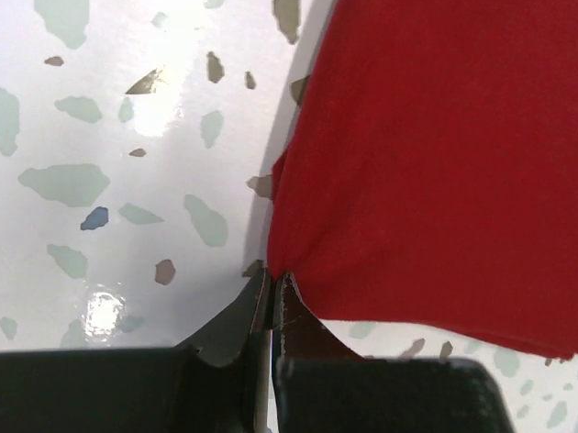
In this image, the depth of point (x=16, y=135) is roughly 11.9 centimetres.
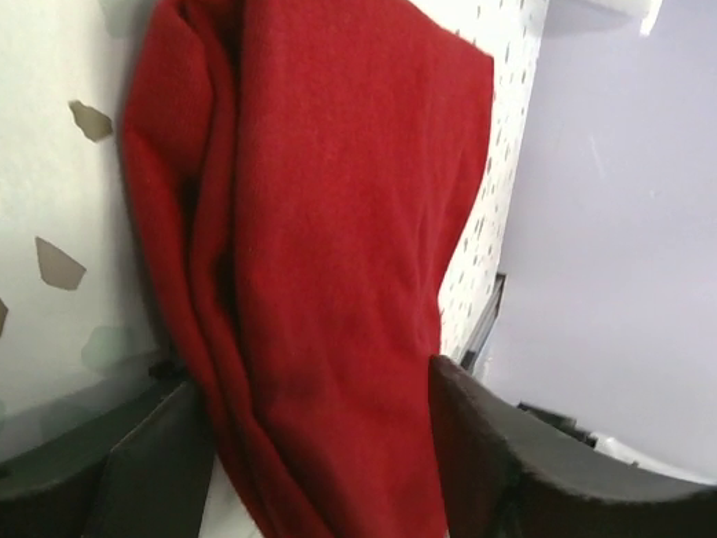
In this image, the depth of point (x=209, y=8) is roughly 11.4 centimetres.
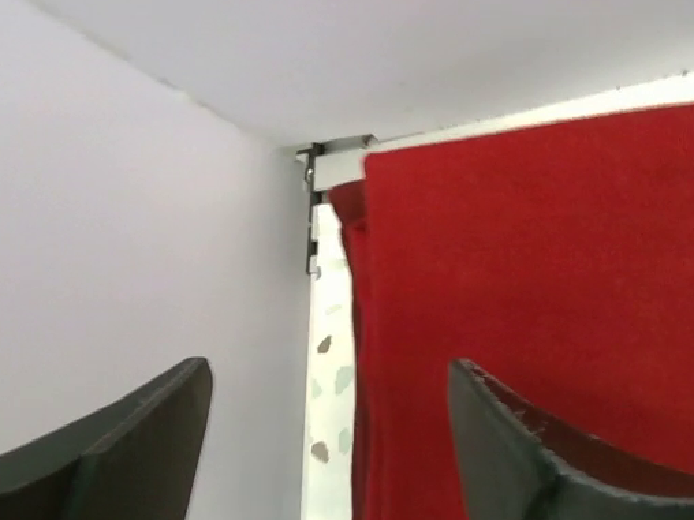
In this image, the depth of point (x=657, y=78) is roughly 21.5 centimetres.
